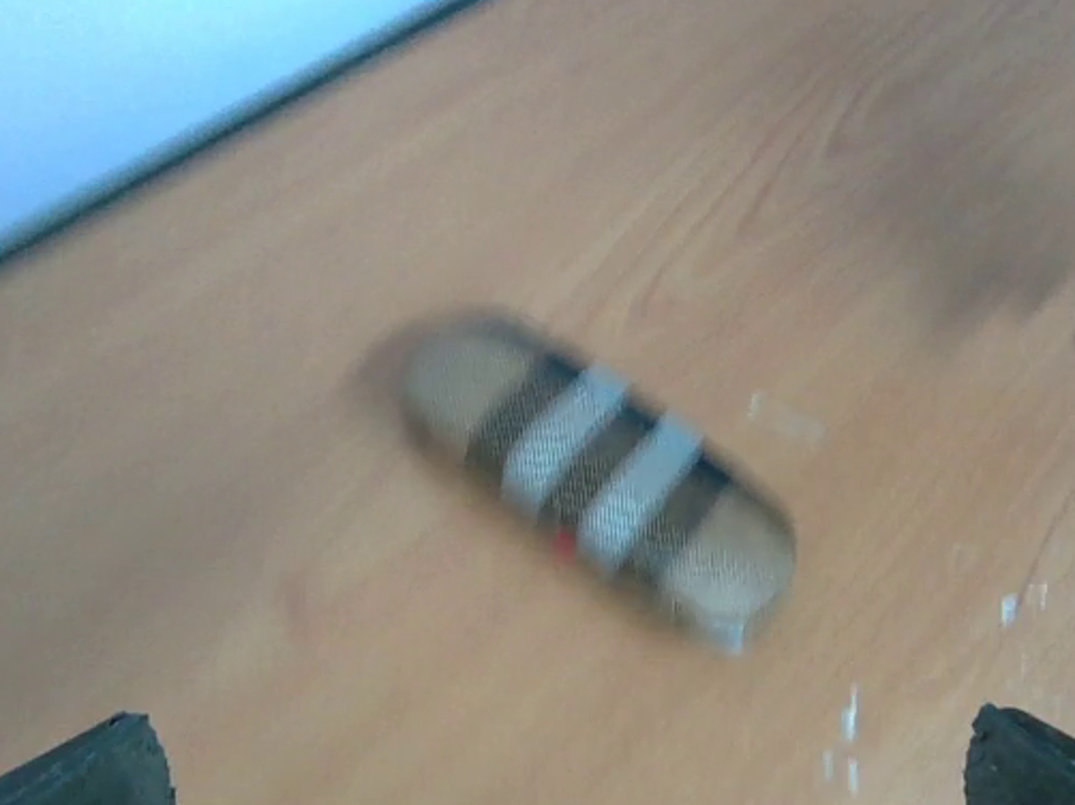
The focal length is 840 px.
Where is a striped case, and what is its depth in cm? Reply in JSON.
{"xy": [624, 482], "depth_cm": 29.6}
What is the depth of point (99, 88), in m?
0.370
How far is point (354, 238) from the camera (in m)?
0.373
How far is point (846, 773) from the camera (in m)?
0.289
